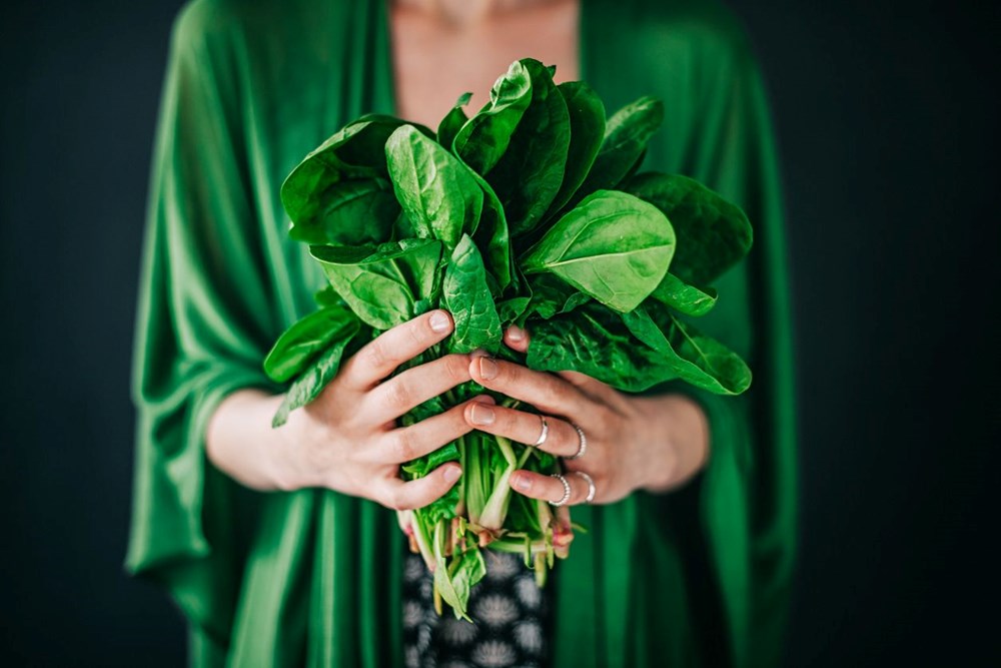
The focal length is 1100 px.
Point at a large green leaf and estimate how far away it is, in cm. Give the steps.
Location: (533, 154)
Edges: (517, 236), (549, 72)
Size in pixels = sqrt((549 - 517)^2 + (236 - 72)^2) = 167 px
True size: about 9.7 cm
Distance = focal length * true size / size in pixels = 1100 * 9.7 / 167 = 63.9 cm
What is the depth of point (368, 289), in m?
0.640
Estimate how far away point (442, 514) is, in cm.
68.5
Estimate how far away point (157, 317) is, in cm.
87.2
